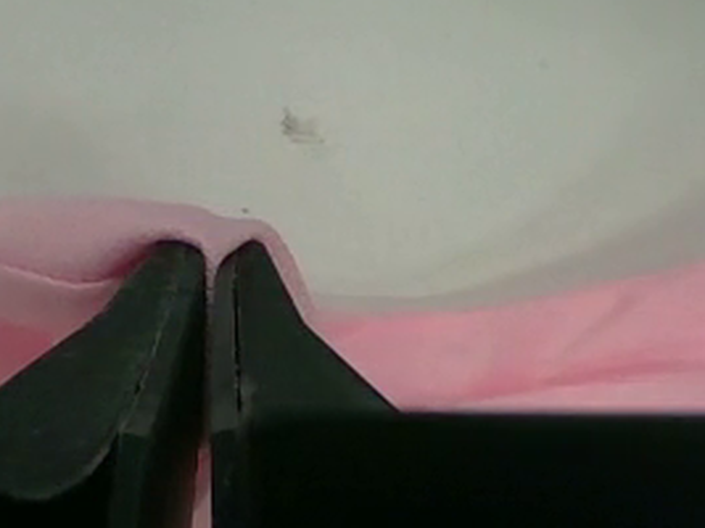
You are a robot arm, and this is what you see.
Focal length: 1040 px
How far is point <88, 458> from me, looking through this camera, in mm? 72 mm
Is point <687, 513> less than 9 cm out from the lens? yes
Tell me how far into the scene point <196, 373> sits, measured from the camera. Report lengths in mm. 94 mm
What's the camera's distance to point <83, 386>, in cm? 8.9 cm
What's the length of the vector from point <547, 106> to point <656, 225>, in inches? 2.9 in
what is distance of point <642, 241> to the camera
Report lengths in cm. 47.8 cm
